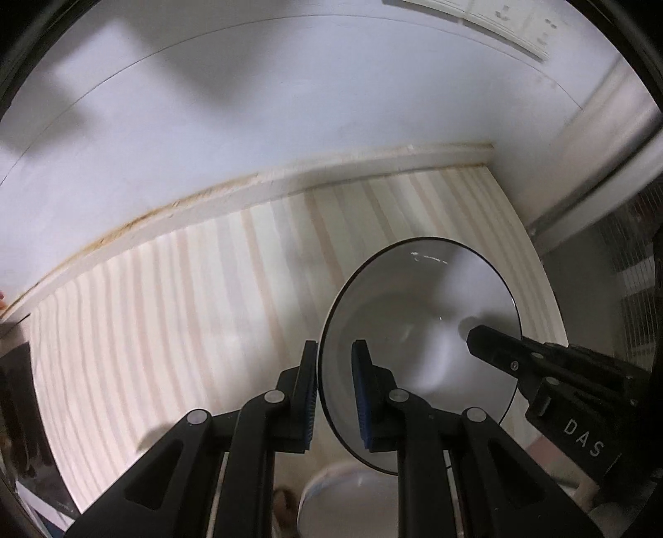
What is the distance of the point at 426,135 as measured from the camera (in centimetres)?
30.0

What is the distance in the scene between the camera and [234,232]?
299mm

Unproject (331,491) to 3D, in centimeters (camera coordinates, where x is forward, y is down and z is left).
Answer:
(21.5, 24.0, 0.2)

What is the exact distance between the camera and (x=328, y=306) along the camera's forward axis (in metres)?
0.282

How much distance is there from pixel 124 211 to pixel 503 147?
60.4cm

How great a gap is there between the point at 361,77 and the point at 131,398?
450 millimetres

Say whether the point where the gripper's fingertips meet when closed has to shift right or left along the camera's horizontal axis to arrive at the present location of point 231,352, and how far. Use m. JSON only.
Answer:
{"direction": "left", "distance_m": 0.111}

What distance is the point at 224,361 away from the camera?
252 mm

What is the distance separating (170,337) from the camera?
0.253m

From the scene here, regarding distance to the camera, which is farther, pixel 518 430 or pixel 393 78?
pixel 518 430

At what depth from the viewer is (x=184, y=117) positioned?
16.3cm

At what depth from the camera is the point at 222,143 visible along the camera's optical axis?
0.214 metres

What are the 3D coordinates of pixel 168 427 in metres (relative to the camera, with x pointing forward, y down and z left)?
(0.219, 0.176, 0.196)

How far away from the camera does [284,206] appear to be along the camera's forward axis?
1.036 feet

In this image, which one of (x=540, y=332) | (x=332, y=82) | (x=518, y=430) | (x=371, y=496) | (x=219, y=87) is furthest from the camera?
(x=540, y=332)

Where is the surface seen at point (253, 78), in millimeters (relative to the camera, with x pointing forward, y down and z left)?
(156, -171, 67)

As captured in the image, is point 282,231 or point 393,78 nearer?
point 393,78

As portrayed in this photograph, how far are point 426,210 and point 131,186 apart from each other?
37.8 cm

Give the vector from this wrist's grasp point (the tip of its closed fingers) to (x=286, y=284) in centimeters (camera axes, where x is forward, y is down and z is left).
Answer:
(15.5, -3.0, 5.3)

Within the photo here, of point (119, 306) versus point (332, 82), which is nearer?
point (332, 82)

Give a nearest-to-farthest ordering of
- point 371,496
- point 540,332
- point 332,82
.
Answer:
point 332,82 < point 371,496 < point 540,332

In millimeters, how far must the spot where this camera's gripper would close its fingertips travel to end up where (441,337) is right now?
70

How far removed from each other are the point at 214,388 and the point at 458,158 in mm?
482

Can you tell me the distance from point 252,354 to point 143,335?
0.495 feet

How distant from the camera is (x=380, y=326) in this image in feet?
0.492

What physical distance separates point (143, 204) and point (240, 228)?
13.3 cm

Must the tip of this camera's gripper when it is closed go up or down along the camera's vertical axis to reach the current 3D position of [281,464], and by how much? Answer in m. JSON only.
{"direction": "down", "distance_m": 0.167}
